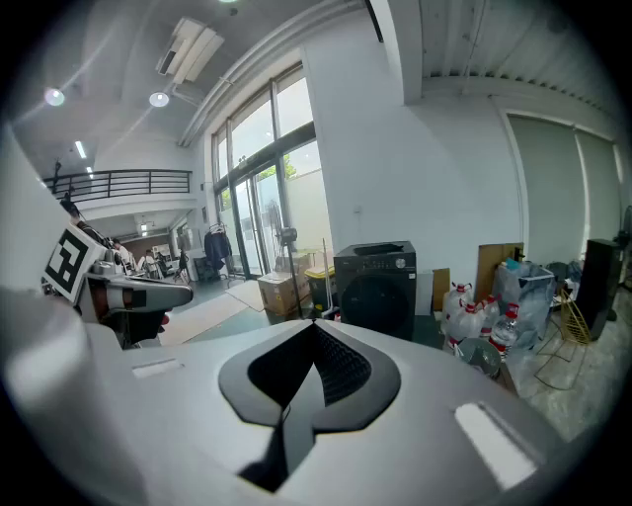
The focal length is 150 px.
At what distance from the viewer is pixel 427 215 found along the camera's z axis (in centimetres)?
132.2

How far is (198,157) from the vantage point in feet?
11.77

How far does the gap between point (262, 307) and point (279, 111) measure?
11.913 ft

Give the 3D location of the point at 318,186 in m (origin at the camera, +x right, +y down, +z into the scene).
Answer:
(0.036, -0.966, 2.223)

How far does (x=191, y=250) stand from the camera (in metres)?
3.95

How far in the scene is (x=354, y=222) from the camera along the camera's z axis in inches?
68.73

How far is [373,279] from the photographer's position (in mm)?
1001

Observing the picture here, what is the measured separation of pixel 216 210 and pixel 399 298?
190.26 inches

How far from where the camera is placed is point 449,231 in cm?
122.9

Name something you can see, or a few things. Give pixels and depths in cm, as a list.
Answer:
- washing machine (378,291): 100.2 cm

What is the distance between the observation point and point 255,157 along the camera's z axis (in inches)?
105.08

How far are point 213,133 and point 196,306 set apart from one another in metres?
5.01

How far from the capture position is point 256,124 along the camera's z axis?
8.634 ft

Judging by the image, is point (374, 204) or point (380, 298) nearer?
point (380, 298)

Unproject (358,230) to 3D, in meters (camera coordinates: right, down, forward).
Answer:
(0.510, -0.210, 1.734)

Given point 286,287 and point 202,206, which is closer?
point 286,287

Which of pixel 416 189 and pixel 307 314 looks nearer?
pixel 416 189

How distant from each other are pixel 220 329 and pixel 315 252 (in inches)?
68.37
